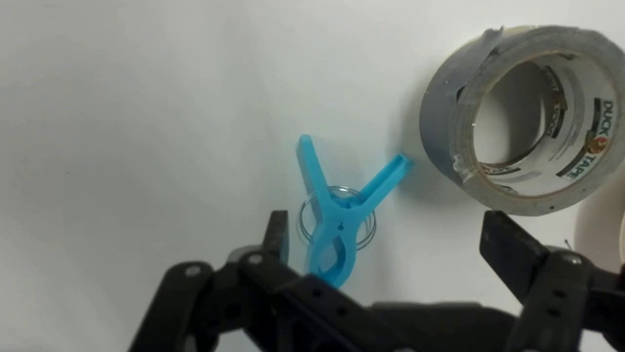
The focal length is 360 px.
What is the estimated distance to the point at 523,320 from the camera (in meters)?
0.080

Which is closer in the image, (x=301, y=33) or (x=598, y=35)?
(x=598, y=35)

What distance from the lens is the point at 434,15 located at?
24.1 cm

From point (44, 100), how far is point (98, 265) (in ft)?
0.423

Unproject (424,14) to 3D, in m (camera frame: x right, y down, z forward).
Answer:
(0.074, -0.109, 0.241)

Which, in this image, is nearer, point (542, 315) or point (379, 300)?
point (542, 315)

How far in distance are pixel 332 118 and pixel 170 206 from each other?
13.9 cm

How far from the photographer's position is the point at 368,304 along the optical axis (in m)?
0.304

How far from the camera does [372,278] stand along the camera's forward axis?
29.8cm

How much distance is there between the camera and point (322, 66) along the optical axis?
248 mm

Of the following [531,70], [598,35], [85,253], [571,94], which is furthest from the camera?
[85,253]

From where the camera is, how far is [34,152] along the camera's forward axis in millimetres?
257

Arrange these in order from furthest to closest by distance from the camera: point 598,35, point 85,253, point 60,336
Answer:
point 60,336, point 85,253, point 598,35

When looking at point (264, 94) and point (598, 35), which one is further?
point (264, 94)

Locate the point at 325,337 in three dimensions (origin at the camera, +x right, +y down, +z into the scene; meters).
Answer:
(0.003, 0.036, 0.080)

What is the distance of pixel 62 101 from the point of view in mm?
247

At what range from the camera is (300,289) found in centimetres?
9.3

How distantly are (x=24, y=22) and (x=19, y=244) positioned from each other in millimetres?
164

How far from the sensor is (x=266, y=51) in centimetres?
24.4

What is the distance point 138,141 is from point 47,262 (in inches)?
5.03

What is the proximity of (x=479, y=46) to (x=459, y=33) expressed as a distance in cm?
6.2

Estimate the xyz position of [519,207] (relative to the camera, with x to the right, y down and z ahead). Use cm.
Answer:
(11.5, 1.7, 20.1)

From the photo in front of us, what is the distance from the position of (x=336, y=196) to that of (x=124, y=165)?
0.157 meters
